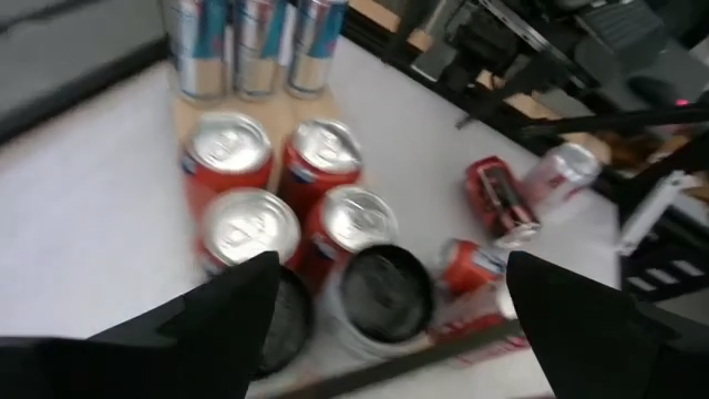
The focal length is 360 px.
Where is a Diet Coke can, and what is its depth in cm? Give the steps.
Pixel: (321, 149)
Edges: (293, 134), (332, 186)
Apparent size = sqrt((332 - 293)^2 + (186 - 134)^2) = 65 px
Physical size ≈ 4.8 cm
Distance from the camera = focal length * physical size / apparent size = 360 * 4.8 / 65 = 26.6 cm
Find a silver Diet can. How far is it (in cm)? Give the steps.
Pixel: (308, 38)
Edges: (294, 44), (333, 50)
Apparent size = sqrt((333 - 294)^2 + (50 - 44)^2) = 39 px
Physical size ≈ 4.5 cm
Distance from the camera = focal length * physical size / apparent size = 360 * 4.5 / 39 = 41.5 cm
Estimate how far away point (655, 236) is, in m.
0.64
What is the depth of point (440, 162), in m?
0.55
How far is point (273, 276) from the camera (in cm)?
10.0
